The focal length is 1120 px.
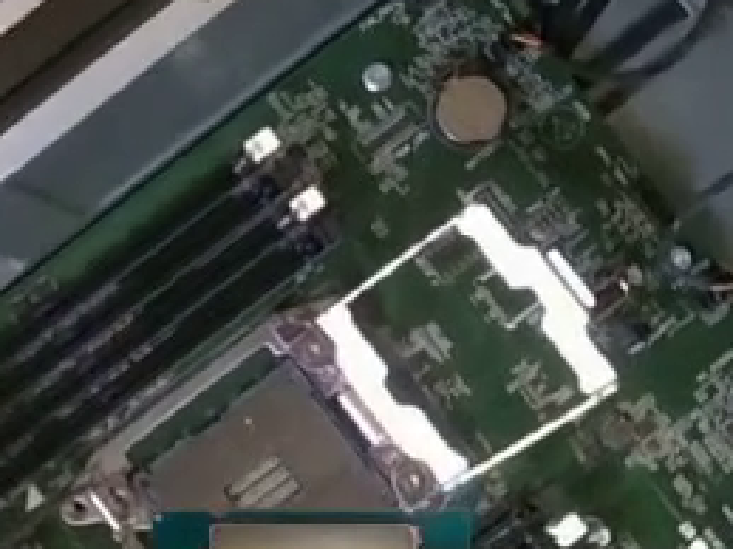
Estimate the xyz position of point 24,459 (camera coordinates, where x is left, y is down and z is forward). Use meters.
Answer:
(0.100, 0.054, 0.315)

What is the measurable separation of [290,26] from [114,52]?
0.400 feet

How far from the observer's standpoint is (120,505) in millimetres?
312

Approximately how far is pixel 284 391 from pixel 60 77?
0.532 ft

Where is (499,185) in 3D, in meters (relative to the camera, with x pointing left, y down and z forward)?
(-0.037, -0.026, 0.331)

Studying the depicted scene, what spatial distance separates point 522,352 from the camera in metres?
0.330

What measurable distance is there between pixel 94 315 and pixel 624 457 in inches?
6.20

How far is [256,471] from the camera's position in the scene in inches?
12.53

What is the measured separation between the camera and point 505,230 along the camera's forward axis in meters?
0.297

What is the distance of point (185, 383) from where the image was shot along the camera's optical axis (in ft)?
1.047

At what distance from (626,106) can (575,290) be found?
3.21 inches

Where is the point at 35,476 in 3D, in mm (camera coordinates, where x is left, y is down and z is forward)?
(97, 59, 316)

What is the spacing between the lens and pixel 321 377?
32.0 centimetres

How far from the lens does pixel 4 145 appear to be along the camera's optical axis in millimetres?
171

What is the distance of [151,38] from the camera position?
174mm

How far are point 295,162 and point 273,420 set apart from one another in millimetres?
73

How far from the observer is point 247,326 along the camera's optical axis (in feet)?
1.055

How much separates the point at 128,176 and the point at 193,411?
0.229 feet
